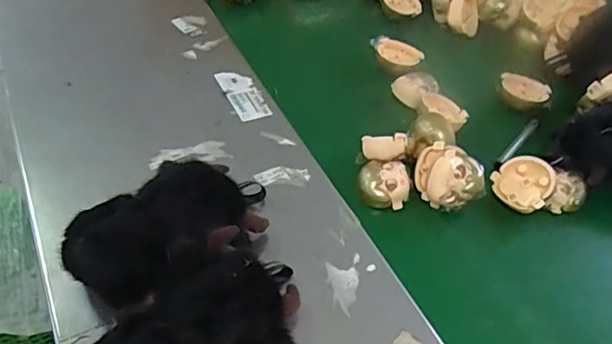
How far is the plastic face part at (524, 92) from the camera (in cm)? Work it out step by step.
Edge pixels: (499, 80), (550, 97)
Actual size ≈ 5.8 cm
Apparent size = √((550 - 499)² + (97 - 80)²) = 54 px
Focal length ≈ 540 px
Distance from the camera = focal length · actual size / apparent size = 540 · 5.8 / 54 = 58.0 cm
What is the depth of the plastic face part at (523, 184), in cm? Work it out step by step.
Edge pixels: (490, 179), (556, 179)
Actual size ≈ 5.9 cm
Apparent size = 556 - 490 = 66 px
Distance from the camera = focal length · actual size / apparent size = 540 · 5.9 / 66 = 48.3 cm
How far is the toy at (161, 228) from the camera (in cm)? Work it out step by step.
Edge pixels: (75, 280), (238, 184)
Actual size ≈ 13.7 cm
Apparent size = √((238 - 75)² + (280 - 184)²) = 189 px
Distance from the camera = focal length · actual size / apparent size = 540 · 13.7 / 189 = 39.1 cm
